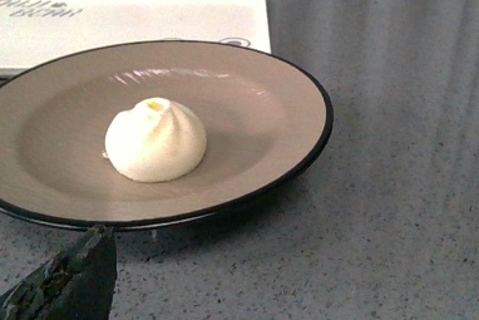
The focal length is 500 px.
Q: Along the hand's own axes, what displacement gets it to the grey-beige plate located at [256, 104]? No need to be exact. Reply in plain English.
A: Move the gripper 1 inch left, 4 inches down and 9 inches forward.
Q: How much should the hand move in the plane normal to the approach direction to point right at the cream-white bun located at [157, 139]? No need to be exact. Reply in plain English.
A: The in-plane displacement from the gripper axis to the cream-white bun located at [157, 139] amounts to 3 inches left and 3 inches down.
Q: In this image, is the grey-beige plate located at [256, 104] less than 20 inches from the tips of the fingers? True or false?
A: true
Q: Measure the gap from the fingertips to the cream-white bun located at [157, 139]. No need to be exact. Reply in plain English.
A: About 7 inches.
